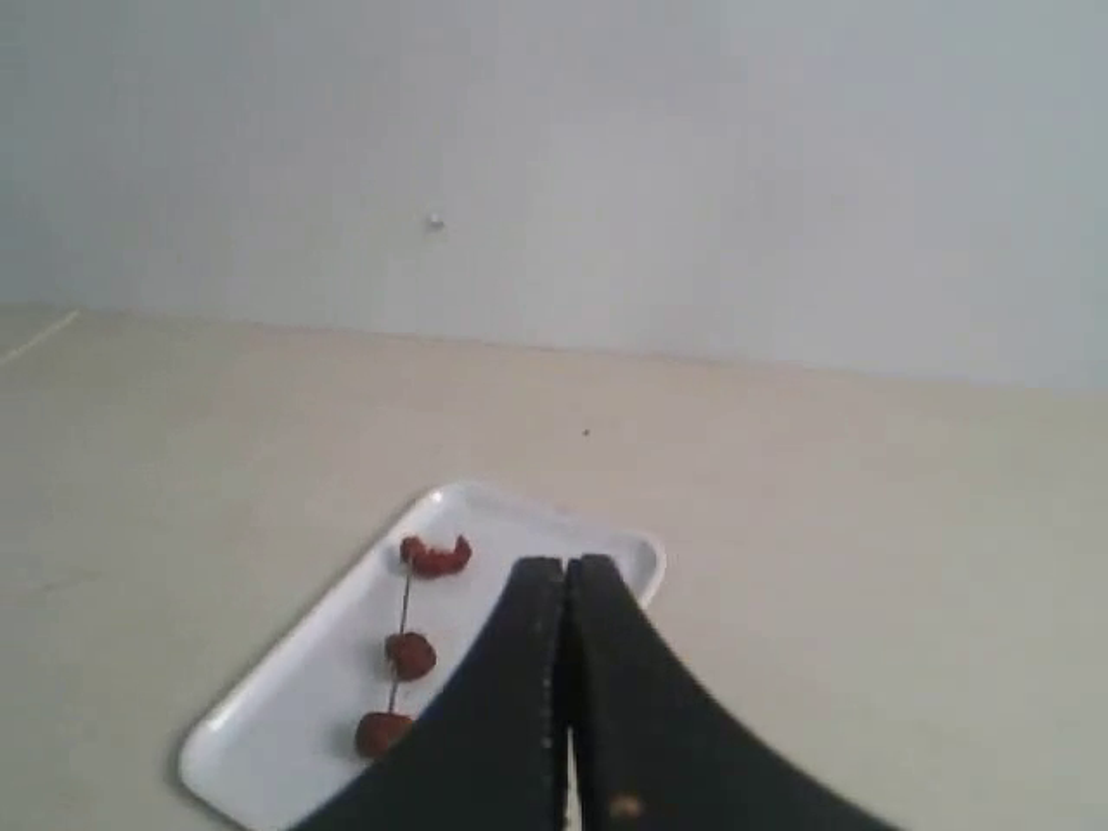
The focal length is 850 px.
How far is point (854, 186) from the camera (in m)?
0.60
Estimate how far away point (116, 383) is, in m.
0.84
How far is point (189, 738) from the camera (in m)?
0.48
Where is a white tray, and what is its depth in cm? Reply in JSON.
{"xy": [267, 757], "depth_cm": 46.9}
